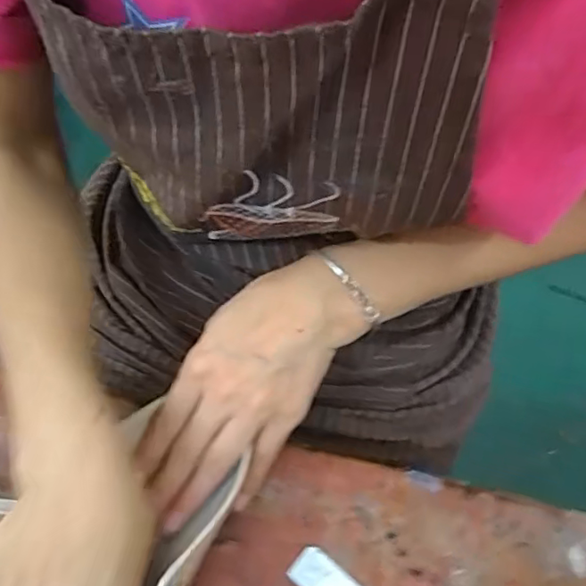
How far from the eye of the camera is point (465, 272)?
33.8cm

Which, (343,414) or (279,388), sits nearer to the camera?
(279,388)

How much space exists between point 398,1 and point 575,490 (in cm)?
105.6

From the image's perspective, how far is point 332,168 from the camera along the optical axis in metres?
0.251

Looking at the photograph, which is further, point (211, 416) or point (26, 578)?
point (211, 416)

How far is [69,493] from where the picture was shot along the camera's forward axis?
0.841 feet

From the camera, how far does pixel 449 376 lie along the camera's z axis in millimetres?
436

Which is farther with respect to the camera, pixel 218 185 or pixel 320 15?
pixel 218 185

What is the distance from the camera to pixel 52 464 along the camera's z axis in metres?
0.259

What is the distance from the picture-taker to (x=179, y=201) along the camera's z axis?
277 millimetres

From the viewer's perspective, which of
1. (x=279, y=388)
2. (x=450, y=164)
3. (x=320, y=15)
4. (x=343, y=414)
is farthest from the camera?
(x=343, y=414)

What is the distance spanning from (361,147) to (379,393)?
232mm

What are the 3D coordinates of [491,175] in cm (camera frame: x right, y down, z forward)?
(8.6, -5.1, 24.5)

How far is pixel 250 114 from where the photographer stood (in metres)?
0.212

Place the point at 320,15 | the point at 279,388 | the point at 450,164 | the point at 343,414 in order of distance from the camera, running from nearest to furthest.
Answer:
the point at 320,15, the point at 450,164, the point at 279,388, the point at 343,414

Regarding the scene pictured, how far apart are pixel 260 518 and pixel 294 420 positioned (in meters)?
0.063

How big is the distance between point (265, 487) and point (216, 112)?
8.64 inches

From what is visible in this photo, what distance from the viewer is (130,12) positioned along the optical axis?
22.5cm

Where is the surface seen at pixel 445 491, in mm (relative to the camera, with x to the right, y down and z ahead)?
(89, 117, 331)

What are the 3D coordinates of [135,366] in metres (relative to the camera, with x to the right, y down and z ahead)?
(-0.125, 0.058, 0.436)

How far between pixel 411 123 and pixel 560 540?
254 mm

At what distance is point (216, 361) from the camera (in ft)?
1.006

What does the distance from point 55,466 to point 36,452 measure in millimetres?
12
